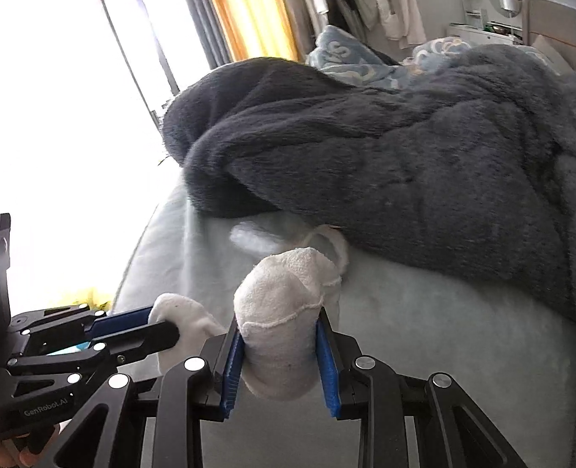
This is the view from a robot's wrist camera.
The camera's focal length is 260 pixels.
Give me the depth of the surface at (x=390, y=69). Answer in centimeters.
I'd say 49.5 cm.

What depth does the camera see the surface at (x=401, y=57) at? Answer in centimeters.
The depth is 148.6 cm.

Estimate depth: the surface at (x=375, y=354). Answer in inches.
6.4 in.

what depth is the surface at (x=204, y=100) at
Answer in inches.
Depth: 11.4 in.

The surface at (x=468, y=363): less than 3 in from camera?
No

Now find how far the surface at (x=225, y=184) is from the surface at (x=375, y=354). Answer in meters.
They're about 0.223 m apart.

